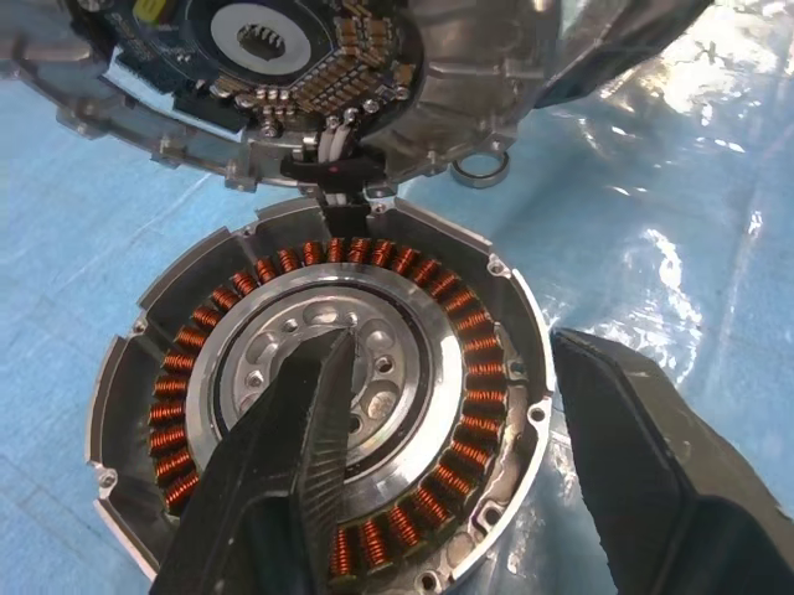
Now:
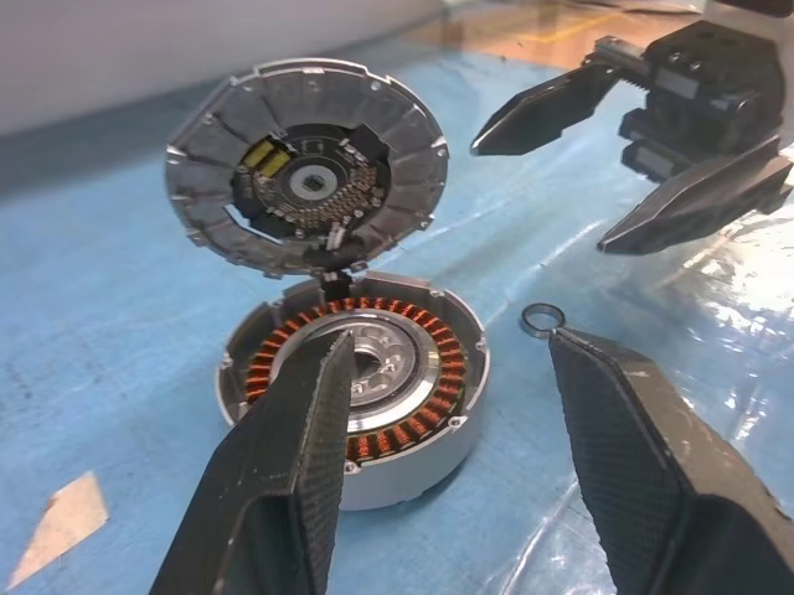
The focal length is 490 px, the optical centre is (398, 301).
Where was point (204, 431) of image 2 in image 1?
[62, 423]
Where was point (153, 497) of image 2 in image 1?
[9, 534]
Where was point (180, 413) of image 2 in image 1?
[24, 405]
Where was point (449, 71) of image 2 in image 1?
out of view
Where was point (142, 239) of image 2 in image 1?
out of view
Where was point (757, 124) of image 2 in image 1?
out of view
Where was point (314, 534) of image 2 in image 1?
on the gripper
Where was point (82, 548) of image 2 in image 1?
out of view
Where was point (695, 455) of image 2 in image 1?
on the gripper
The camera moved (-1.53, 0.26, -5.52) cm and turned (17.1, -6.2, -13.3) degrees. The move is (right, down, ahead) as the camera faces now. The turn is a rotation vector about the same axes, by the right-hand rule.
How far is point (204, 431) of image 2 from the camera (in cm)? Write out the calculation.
In image 1: (62, 423)
Lens distortion: small
Without the rotation = (62, 423) rotated by (-17.1, 6.2, 13.3) degrees = (71, 497)
Shift in x = 71 − 204 = -133 px
Pixels from centre = 71 − 398 = -327 px
Depth = (focal length × move right − pixels from centre × move ahead) ÷ shift = (490 × (-1.53) − (-327) × (-5.52)) ÷ (-133) = (-749.7 − 1805.04) ÷ (-133) = -2554.74 ÷ (-133) = 19.2 cm
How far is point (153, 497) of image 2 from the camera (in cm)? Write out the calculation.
In image 1: (9, 534)
Lens distortion: small
Without the rotation = (9, 534) rotated by (-17.1, 6.2, 13.3) degrees = (-30, 606)
Shift in x = -30 − 153 = -183 px
Pixels from centre = -30 − 398 = -428 px
Depth = (focal length × move right − pixels from centre × move ahead) ÷ shift = (490 × (-1.53) − (-428) × (-5.52)) ÷ (-183) = (-749.7 − 2362.56) ÷ (-183) = -3112.26 ÷ (-183) = 17.0 cm
